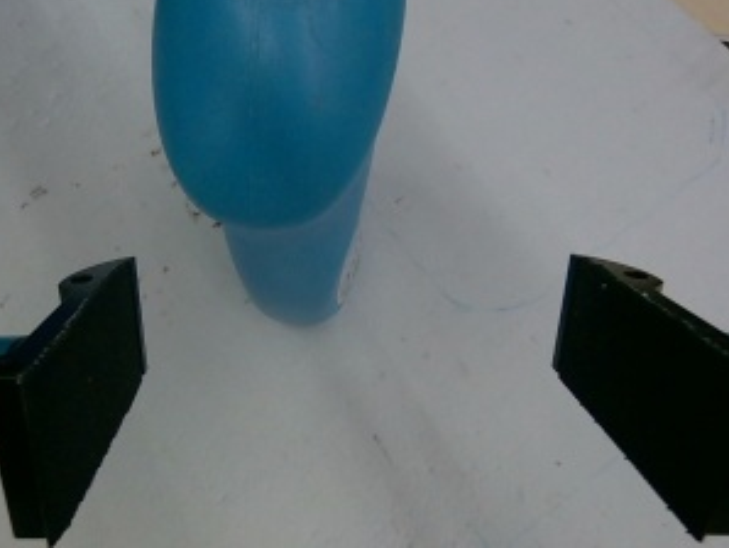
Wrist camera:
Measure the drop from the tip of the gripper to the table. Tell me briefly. The tips are 13.8 cm up.
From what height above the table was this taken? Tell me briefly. The camera is at 24.8 cm.
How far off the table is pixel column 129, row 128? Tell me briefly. It's 0.0 cm up.
